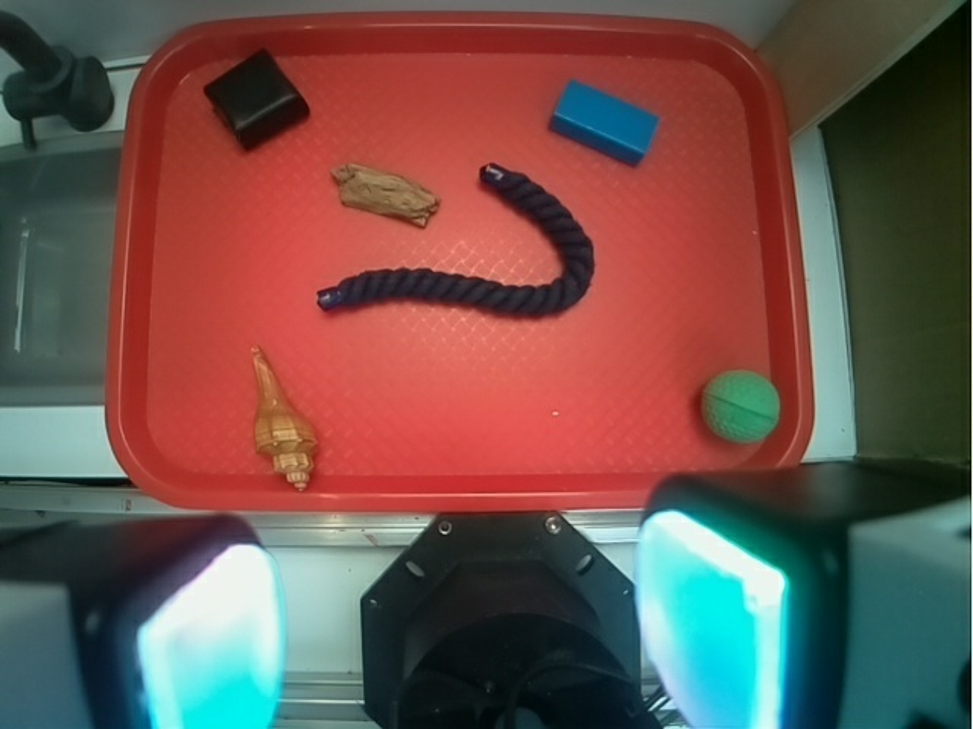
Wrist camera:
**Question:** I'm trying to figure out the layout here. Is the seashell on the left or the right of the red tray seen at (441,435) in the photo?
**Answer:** left

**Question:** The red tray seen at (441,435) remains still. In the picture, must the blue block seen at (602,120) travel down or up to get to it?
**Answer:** down

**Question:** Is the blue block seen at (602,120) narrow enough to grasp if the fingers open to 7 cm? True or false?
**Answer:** true

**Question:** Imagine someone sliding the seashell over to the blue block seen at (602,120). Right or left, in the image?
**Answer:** right

